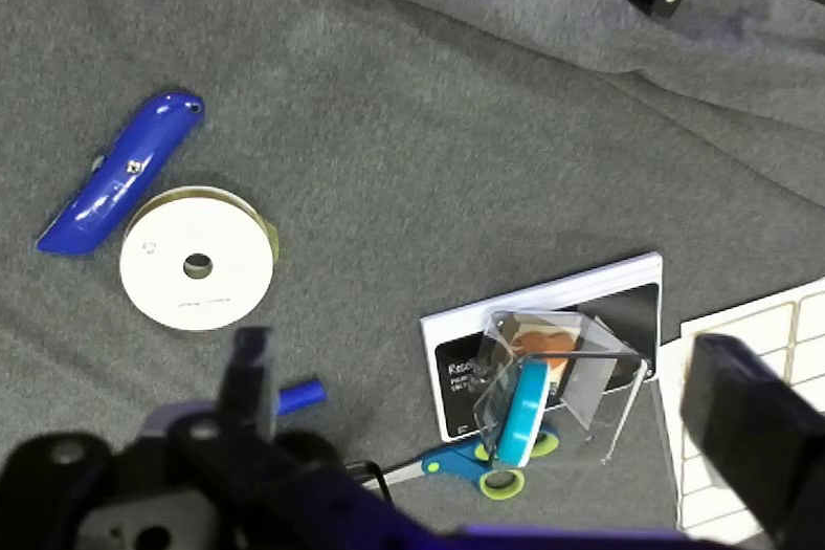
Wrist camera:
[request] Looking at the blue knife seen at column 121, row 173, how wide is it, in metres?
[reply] I'd put it at 0.032 m.
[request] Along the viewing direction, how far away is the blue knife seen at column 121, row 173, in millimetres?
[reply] Estimated at 485 mm.
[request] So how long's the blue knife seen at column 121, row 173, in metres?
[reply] I'd put the blue knife seen at column 121, row 173 at 0.136 m.
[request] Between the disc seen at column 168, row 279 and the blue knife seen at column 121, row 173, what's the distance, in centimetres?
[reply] The distance is about 7.8 cm.
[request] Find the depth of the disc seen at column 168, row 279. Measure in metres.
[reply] Its depth is about 0.520 m.
